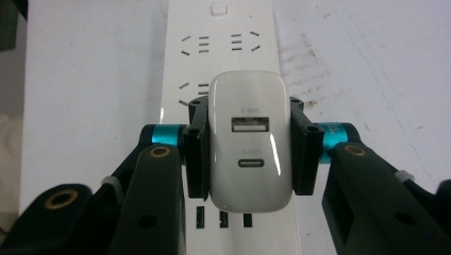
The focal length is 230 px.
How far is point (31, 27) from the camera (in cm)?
23.7
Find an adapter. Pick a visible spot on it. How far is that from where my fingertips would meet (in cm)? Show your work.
Where the fingertips would meet: at (243, 140), depth ≈ 11.2 cm
Adapter: at (249, 98), depth ≈ 10.1 cm
Forward = object depth - fingertip depth = 10.1 - 11.2 = -1.1 cm
Right of the fingertips ≈ 0.2 cm
Down from the fingertips ≈ -1.9 cm
Distance = sqrt(forward^2 + right^2 + down^2) = sqrt((-1.1)^2 + 0.2^2 + (-1.9)^2) = 2.2 cm
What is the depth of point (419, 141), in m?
0.173
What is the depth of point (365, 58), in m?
0.198
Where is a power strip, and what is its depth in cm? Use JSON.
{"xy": [221, 37], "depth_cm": 17.9}
